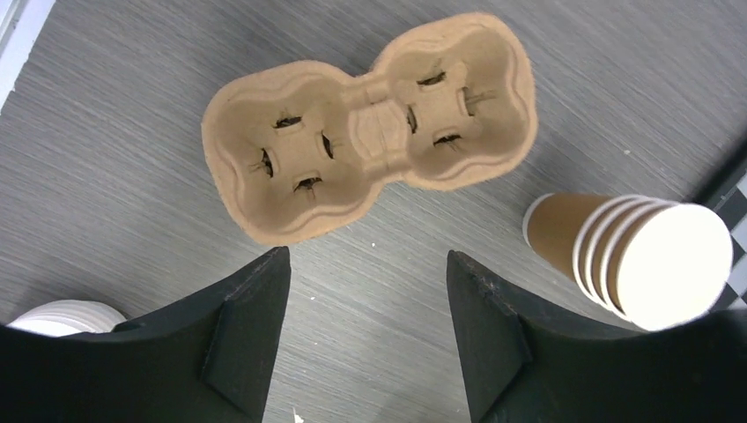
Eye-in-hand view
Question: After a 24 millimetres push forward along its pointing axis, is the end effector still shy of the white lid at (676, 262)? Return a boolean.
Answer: true

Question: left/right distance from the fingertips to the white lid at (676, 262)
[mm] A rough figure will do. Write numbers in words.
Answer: right one hundred ninety-nine millimetres

